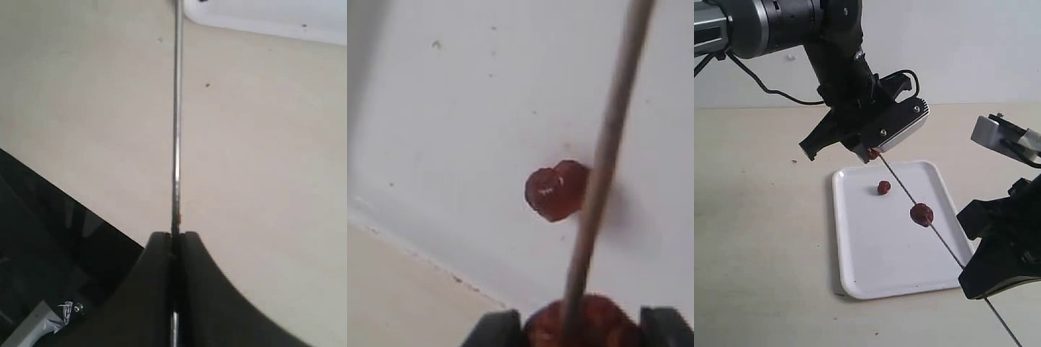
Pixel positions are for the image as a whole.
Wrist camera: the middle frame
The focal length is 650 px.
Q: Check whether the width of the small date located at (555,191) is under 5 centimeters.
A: Yes.
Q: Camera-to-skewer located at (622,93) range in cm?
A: 22.0 centimeters.
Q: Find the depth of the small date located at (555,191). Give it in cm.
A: 22.6 centimeters.
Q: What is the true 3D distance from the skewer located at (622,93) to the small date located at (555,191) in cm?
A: 4.0 centimeters.
